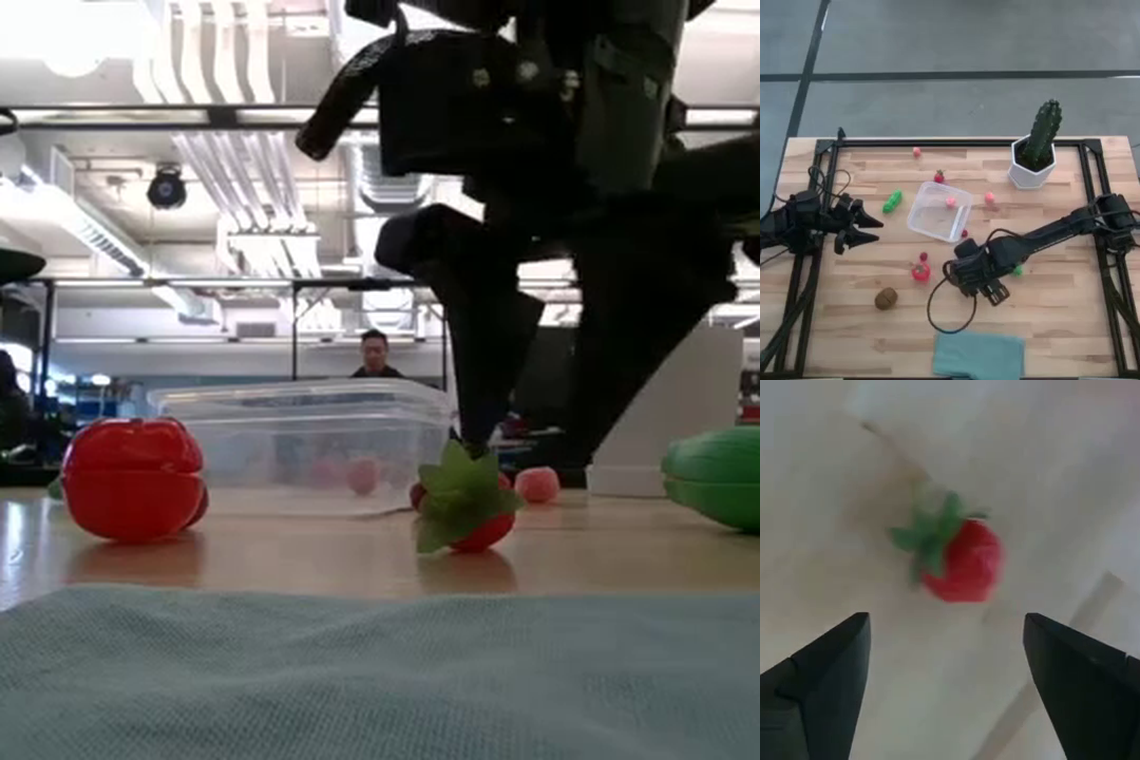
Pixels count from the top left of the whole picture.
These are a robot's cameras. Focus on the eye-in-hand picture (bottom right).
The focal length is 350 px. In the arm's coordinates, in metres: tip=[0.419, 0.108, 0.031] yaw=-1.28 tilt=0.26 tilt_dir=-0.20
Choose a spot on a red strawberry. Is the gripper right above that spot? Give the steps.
Red strawberry: pixel (954, 561)
Going straight down, the gripper lands at: (938, 602)
Gap right in the picture ~ 0.003 m
Gap up in the picture ~ 0.018 m
Picture right, in the arm's axes = (cos(yaw), sin(yaw)) = (cos(-1.28), sin(-1.28)) = (0.287, -0.958)
Picture up, in the arm's axes = (-sin(yaw), cos(yaw)) = (0.958, 0.287)
Move = gap right * picture right + gap up * picture up = 0.003 * (0.287, -0.958) + 0.018 * (0.958, 0.287) = (0.018, 0.002) m
Target = tip + move = (0.419, 0.108) + (0.018, 0.002) = (0.437, 0.110) m
Length of the move = sqrt(0.018**2 + 0.002**2) = 0.018 m
Lined up (within 0.02 m)? 0.018 < 0.02, so yes
